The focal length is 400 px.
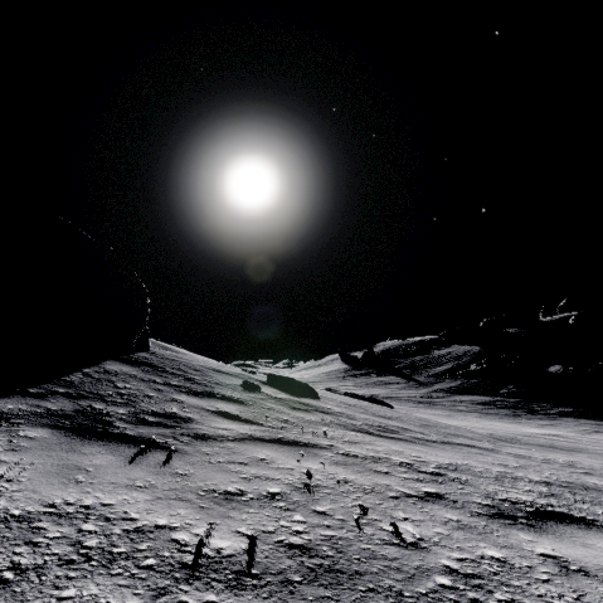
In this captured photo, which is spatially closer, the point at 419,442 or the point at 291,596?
the point at 291,596

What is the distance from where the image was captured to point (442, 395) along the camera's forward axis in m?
35.9

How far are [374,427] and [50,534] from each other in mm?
5978

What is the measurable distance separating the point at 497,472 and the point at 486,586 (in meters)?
3.05

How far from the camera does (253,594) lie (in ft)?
4.89

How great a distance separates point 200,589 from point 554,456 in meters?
8.32

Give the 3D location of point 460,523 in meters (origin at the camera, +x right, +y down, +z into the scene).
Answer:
(0.95, 1.38, 2.61)

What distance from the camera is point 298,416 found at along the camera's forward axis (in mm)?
6280

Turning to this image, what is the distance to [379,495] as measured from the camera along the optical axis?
9.52ft

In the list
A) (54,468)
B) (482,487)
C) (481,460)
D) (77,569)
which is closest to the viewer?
(77,569)

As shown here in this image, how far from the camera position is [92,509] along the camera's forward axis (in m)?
1.94

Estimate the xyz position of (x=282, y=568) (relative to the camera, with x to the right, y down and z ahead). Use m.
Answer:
(-0.09, 1.13, 1.71)

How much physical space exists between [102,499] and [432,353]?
5738 cm

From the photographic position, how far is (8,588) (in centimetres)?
126

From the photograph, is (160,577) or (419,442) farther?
(419,442)

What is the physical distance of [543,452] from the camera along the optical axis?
870 centimetres

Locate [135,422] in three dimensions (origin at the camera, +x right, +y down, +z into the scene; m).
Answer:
(-1.70, 1.25, 3.96)

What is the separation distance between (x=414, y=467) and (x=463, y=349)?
5197cm

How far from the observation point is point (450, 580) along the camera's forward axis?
1861 mm

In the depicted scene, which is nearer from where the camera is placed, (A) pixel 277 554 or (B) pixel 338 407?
(A) pixel 277 554

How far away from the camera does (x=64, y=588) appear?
132 centimetres

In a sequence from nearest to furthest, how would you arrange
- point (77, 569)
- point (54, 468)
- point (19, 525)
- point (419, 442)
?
point (77, 569) → point (19, 525) → point (54, 468) → point (419, 442)

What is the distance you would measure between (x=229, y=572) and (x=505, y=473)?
3.92m
